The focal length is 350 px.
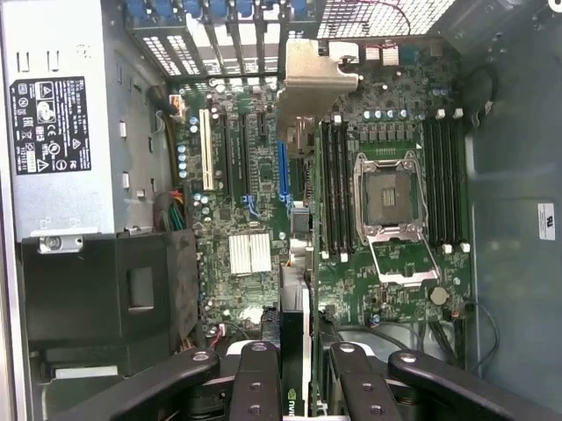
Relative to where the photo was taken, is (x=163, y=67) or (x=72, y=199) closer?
(x=72, y=199)

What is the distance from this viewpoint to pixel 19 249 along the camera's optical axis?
23.2 centimetres

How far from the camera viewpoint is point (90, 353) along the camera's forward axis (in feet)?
0.779

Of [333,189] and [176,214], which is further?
[333,189]

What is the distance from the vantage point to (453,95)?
15.24 inches

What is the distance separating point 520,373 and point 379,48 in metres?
0.346

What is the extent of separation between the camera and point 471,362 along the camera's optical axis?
1.290ft

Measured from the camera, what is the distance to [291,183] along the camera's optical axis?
0.382 metres

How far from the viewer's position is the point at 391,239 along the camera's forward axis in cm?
38.6

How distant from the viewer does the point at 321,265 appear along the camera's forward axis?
385 mm

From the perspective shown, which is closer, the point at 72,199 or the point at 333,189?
the point at 72,199

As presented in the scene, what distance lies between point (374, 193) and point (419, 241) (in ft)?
0.244

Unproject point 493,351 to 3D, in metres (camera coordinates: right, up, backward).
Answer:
(0.225, -0.144, -0.360)

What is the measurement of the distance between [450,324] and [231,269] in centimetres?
26.3

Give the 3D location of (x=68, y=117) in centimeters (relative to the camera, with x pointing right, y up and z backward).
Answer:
(-14.4, 6.6, -23.3)

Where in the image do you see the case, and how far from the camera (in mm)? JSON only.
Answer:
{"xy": [229, 36], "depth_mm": 295}

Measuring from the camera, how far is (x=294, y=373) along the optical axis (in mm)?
127

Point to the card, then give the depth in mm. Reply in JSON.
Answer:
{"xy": [294, 325], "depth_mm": 131}

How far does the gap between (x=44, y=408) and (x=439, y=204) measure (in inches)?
15.94
